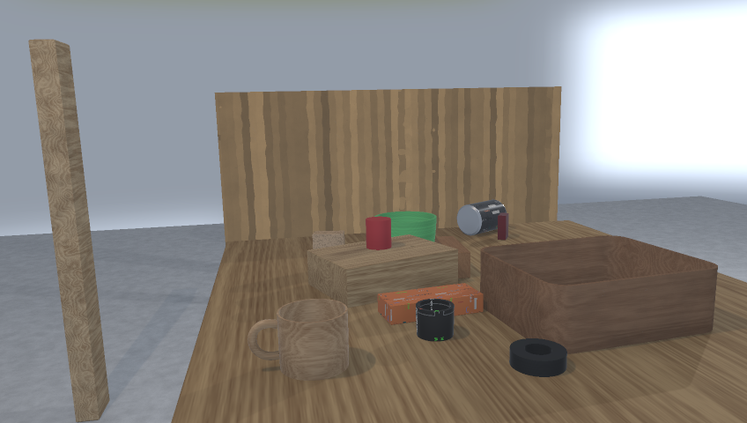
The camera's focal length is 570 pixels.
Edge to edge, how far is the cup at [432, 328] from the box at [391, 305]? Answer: about 3 centimeters
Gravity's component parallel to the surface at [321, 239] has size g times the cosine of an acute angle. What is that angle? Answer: about 1°
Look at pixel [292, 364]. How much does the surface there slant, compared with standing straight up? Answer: about 1°
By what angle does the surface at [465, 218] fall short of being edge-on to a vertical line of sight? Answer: about 0°
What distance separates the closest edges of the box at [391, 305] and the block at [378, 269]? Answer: about 4 centimeters
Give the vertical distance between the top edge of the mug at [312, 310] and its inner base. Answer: about 6 centimeters
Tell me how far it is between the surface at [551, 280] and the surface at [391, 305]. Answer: about 29 centimeters
